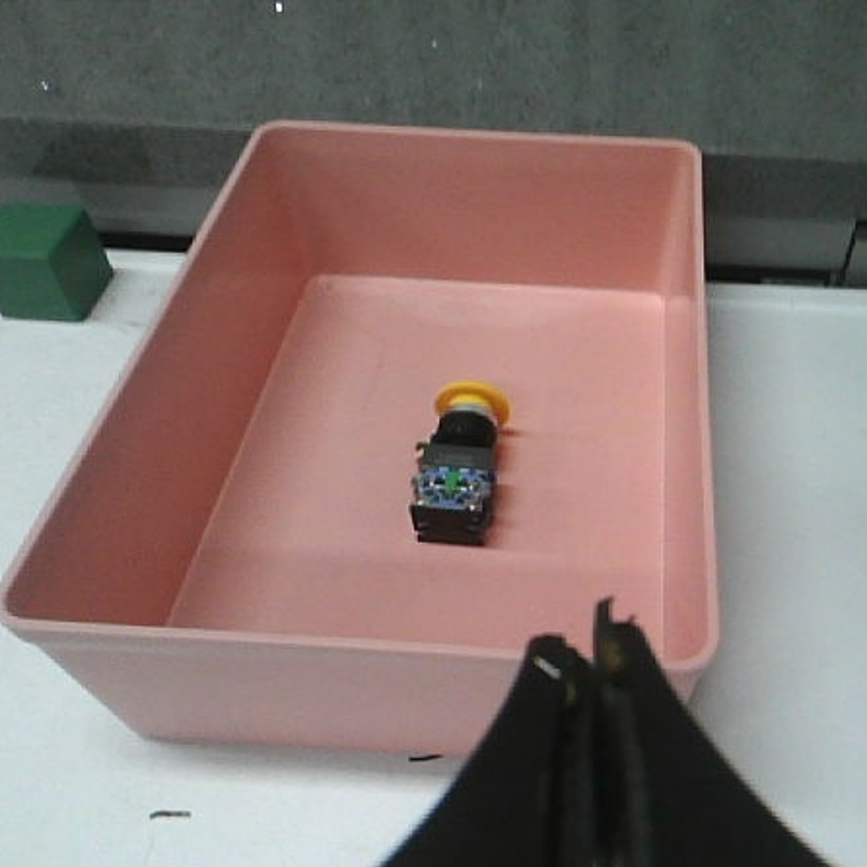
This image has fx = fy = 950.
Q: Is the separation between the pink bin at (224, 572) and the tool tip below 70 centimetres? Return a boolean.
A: True
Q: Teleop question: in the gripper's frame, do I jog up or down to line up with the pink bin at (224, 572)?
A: Down
